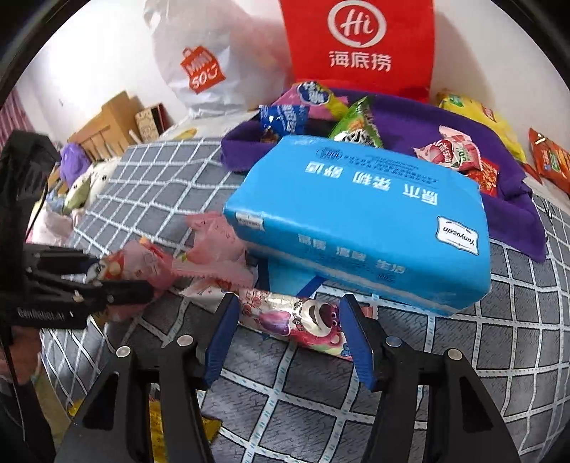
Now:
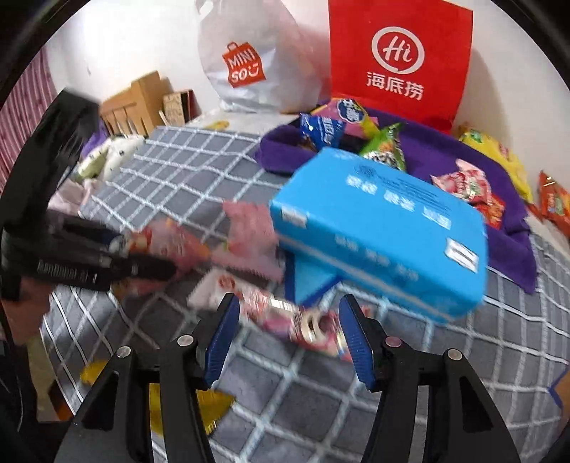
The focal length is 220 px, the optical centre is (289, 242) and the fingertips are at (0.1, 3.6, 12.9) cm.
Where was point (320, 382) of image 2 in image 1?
[310, 399]
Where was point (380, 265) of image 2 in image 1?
[356, 261]
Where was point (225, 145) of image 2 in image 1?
[192, 153]
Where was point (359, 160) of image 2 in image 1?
[323, 142]
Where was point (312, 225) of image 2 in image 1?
[271, 227]
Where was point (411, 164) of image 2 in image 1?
[388, 139]
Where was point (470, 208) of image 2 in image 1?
[462, 177]
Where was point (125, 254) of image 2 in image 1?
[100, 281]
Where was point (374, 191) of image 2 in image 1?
[338, 174]
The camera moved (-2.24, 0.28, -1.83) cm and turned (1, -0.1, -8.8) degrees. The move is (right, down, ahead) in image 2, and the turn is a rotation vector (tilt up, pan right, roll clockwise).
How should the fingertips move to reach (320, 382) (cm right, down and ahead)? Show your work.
Match in image 1: (310, 399)
Lens distortion: too large to triangulate
Depth ≈ 11.8 cm
Right of the camera ≈ 2.0 cm
Down from the camera ≈ 8.9 cm
Offset = (right, down, depth) - fingertips = (2.0, 8.9, 11.8) - (0.1, 3.6, 12.9) = (1.9, 5.3, -1.1) cm
Would the fingertips close on that exact spot? no
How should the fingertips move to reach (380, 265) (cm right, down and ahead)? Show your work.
Match in image 1: (356, 261)
Lens distortion: too large to triangulate
Depth ≈ 12.2 cm
Right of the camera ≈ 5.4 cm
Down from the camera ≈ 1.4 cm
Offset = (right, down, depth) - fingertips = (5.4, 1.4, 12.2) - (0.1, 3.6, 12.9) = (5.3, -2.2, -0.7) cm
Would the fingertips close on that exact spot? no
